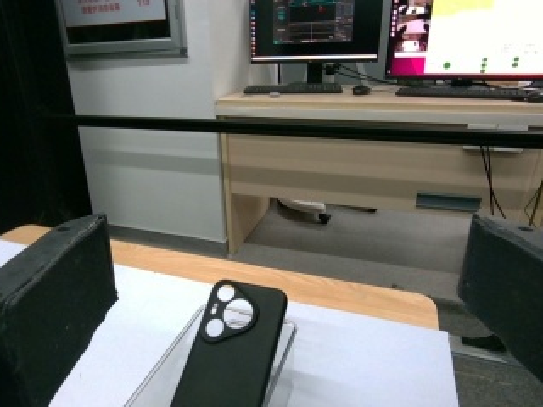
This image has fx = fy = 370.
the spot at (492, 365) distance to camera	123 centimetres.
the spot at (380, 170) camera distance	145 centimetres.
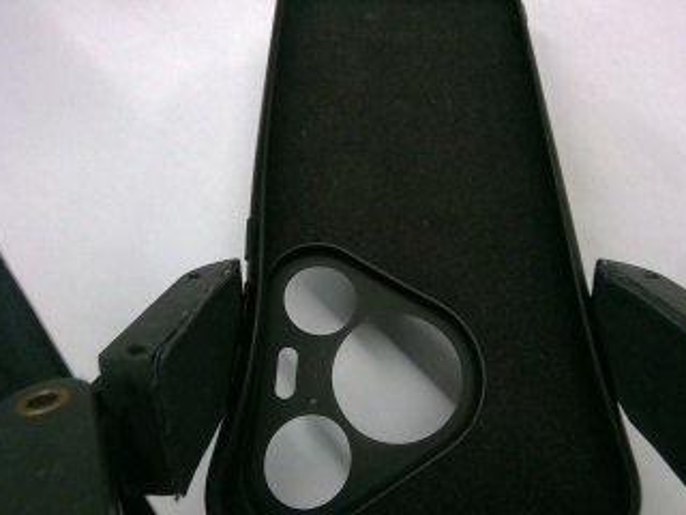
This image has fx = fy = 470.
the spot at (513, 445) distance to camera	8 centimetres.
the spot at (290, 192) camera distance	11 centimetres.
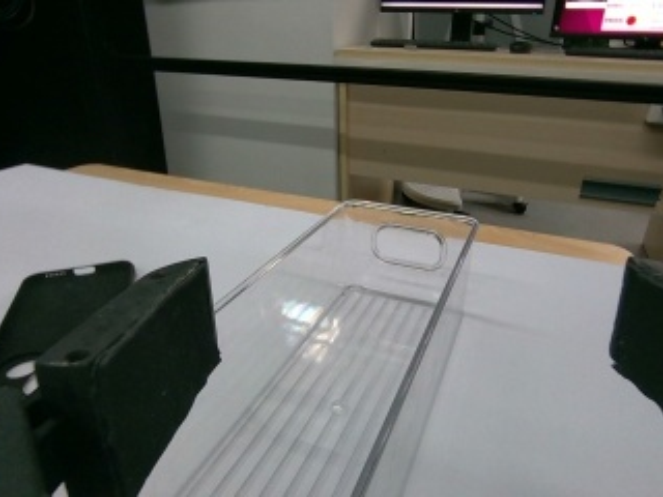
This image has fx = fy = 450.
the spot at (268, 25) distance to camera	150 centimetres.
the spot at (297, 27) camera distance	146 centimetres.
